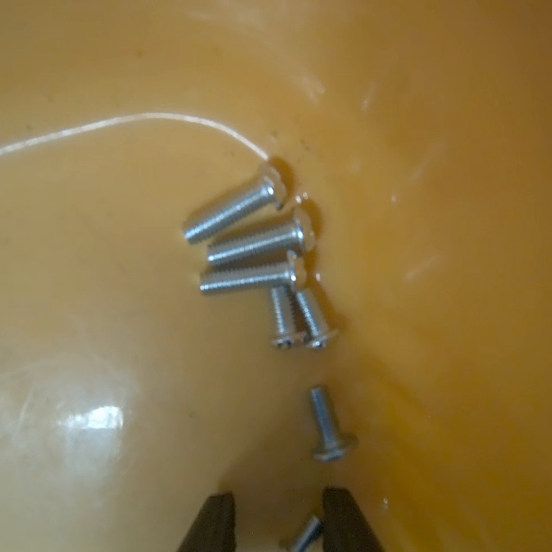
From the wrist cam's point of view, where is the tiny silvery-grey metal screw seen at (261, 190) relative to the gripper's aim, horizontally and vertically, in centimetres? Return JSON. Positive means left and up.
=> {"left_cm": 0.4, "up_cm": 7.1}
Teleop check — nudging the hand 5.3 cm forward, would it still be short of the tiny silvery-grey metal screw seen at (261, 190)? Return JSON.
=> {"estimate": false}
